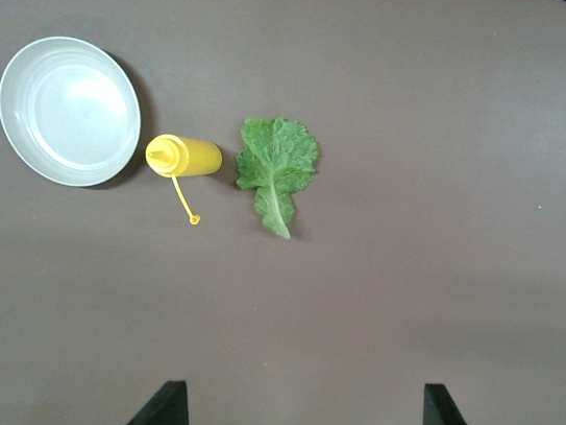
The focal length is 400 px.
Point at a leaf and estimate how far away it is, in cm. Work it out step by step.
Pixel: (278, 155)
Opposite edges: (255, 210), (289, 120)
Apparent size = √((289 - 255)² + (210 - 120)²) = 96 px
Physical size ≈ 13.7 cm
Depth = focal length · physical size / apparent size = 400 · 13.7 / 96 = 57.1 cm
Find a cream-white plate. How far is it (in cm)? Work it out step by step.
Pixel: (70, 116)
Opposite edges: (70, 38), (70, 185)
Apparent size = 185 - 38 = 147 px
Physical size ≈ 20.1 cm
Depth = focal length · physical size / apparent size = 400 · 20.1 / 147 = 54.7 cm
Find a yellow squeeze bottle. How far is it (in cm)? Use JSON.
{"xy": [174, 156], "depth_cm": 44.5}
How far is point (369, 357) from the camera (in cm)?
65.0
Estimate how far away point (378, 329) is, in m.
0.639
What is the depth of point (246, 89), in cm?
57.2
